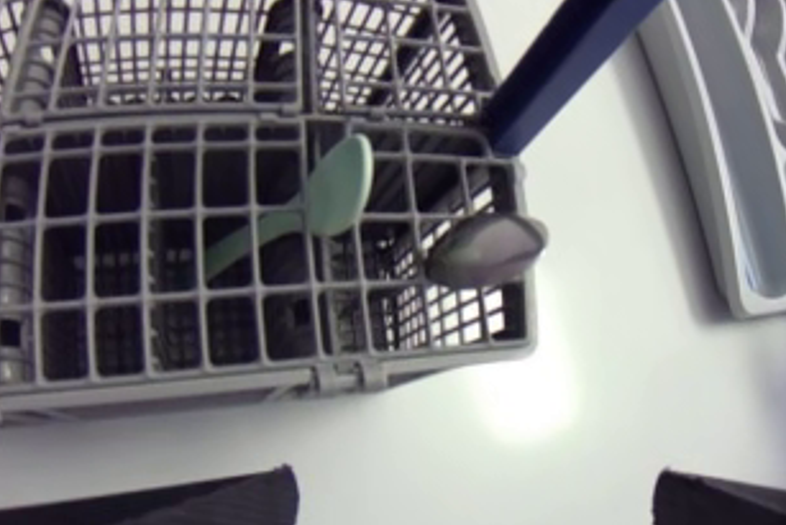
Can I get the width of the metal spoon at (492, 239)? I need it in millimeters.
about 20mm
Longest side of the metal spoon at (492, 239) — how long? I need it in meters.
about 0.031m
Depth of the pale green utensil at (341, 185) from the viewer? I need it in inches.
about 5.4in
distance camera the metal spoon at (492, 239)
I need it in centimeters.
about 15.1cm
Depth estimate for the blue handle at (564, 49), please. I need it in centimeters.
about 14.0cm
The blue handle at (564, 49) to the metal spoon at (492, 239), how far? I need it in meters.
about 0.056m
